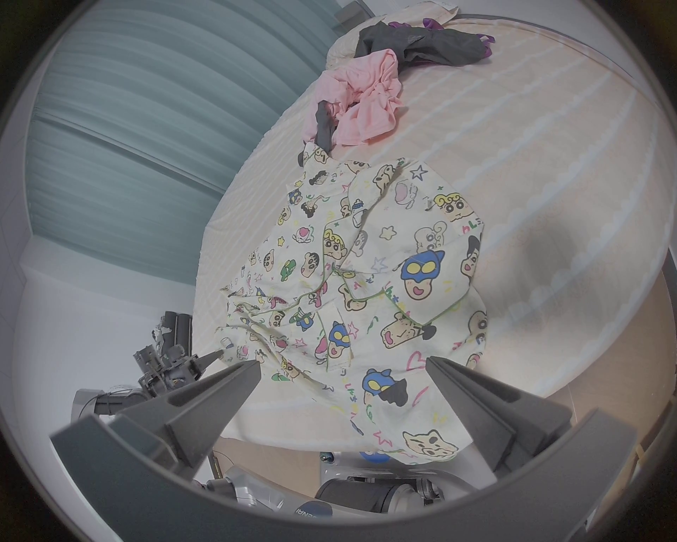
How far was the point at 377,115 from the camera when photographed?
0.265m

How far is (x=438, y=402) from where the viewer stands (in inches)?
5.47

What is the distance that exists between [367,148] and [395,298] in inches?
11.43

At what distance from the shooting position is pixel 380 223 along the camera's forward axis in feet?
0.814

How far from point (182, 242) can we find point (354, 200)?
2196mm

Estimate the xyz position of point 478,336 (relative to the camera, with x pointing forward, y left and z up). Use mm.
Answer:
(139, -133, -61)

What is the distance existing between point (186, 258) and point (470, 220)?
2565 mm

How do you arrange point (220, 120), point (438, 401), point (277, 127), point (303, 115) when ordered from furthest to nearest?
1. point (220, 120)
2. point (277, 127)
3. point (303, 115)
4. point (438, 401)

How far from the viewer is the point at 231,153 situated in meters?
1.172

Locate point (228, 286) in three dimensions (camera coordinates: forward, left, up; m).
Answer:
(0.560, 0.371, -0.052)

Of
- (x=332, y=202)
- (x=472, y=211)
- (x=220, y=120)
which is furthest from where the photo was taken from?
(x=220, y=120)

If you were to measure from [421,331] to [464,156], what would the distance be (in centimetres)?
23.1

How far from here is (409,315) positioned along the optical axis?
0.587 feet

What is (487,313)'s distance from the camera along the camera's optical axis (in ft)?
0.472

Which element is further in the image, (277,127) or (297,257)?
(277,127)

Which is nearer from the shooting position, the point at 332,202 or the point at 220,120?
the point at 332,202

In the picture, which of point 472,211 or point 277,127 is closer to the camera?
point 472,211

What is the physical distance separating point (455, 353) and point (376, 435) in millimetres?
134

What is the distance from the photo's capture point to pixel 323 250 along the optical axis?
0.933 ft

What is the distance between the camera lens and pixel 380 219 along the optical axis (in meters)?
0.248

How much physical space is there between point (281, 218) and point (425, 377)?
0.397 m

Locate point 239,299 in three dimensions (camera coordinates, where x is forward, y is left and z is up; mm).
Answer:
(461, 270, -79)

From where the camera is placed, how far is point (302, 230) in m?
0.358
